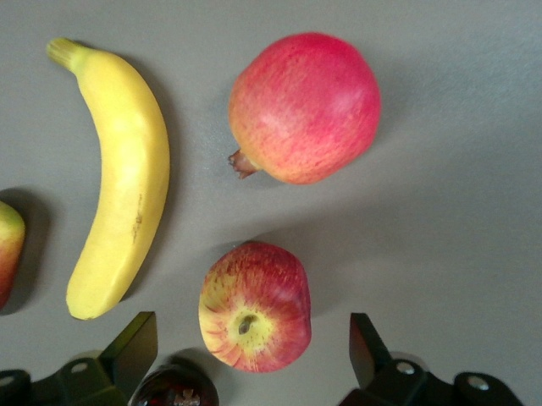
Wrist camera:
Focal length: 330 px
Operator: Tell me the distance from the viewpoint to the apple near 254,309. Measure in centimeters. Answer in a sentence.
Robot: From the viewpoint of this photo, the apple near 254,309 is 17.5 centimeters away.
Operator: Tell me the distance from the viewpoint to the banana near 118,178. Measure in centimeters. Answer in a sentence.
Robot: From the viewpoint of this photo, the banana near 118,178 is 19.5 centimeters away.
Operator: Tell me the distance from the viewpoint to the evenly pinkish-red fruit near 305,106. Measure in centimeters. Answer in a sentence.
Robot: From the viewpoint of this photo, the evenly pinkish-red fruit near 305,106 is 14.2 centimeters away.
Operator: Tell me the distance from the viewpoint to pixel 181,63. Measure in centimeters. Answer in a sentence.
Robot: From the viewpoint of this photo, pixel 181,63 is 21.3 centimeters away.
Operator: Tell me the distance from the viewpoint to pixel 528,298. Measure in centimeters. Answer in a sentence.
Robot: From the viewpoint of this photo, pixel 528,298 is 22.3 centimeters away.
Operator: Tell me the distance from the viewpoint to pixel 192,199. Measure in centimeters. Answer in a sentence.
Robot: From the viewpoint of this photo, pixel 192,199 is 23.3 centimeters away.
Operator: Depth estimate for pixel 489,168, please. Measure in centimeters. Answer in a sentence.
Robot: From the look of it, pixel 489,168 is 20.7 centimeters from the camera.
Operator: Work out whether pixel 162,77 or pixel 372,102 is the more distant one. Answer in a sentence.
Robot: Of pixel 162,77 and pixel 372,102, the one sitting further away is pixel 162,77.
